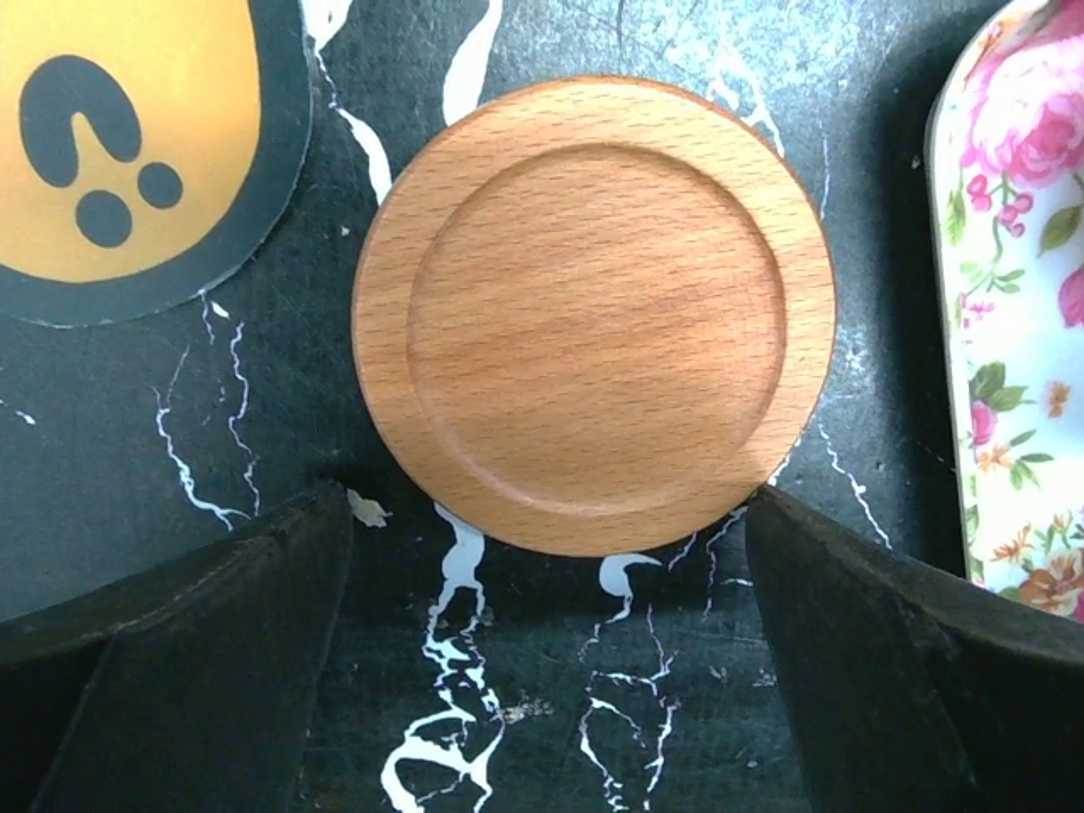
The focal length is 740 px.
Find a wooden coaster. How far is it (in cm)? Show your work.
Pixel: (593, 300)
Opposite edges: (354, 316), (834, 316)
Apparent size = 834 - 354 = 480 px
Physical size ≈ 8.6 cm
Distance from the camera = focal length · physical size / apparent size = 740 · 8.6 / 480 = 13.3 cm
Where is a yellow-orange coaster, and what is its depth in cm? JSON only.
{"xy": [83, 131], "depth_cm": 12.5}
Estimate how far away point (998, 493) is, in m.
0.15
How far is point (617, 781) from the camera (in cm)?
17.9
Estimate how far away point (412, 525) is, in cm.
15.4
